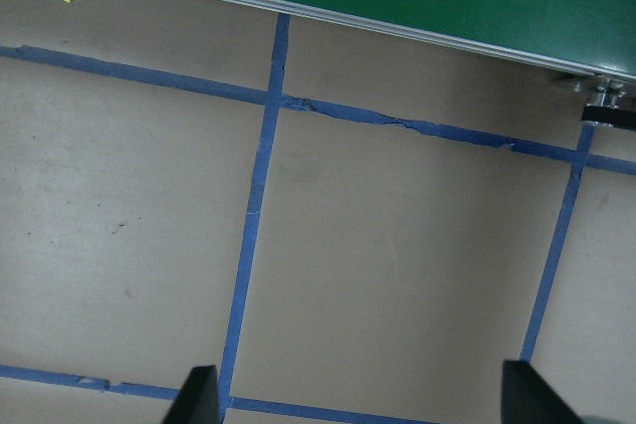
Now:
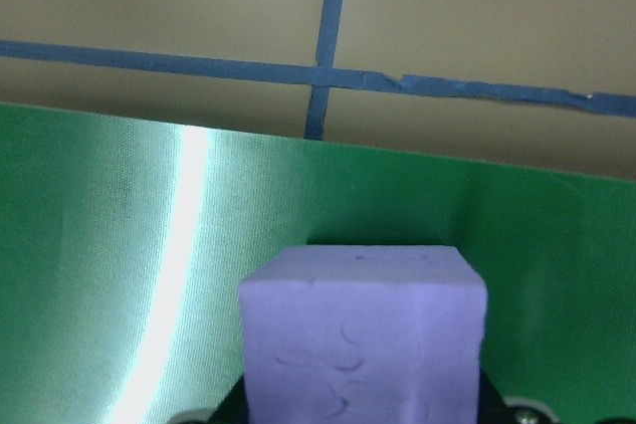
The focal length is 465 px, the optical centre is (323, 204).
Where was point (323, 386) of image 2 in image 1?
out of view
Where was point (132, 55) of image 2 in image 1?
out of view
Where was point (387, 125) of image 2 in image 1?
out of view
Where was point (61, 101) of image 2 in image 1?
out of view
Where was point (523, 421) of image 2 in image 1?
on the gripper
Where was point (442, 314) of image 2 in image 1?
out of view
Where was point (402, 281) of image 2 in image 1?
out of view
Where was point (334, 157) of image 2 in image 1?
out of view
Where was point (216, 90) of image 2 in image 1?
out of view
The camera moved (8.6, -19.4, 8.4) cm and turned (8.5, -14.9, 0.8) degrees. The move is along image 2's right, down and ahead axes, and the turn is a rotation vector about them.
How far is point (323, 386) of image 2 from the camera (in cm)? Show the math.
In image 1: out of view, so can't triangulate
Estimated depth ~ 12.7 cm
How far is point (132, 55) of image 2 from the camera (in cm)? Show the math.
In image 1: out of view, so can't triangulate
Estimated depth ~ 26.8 cm
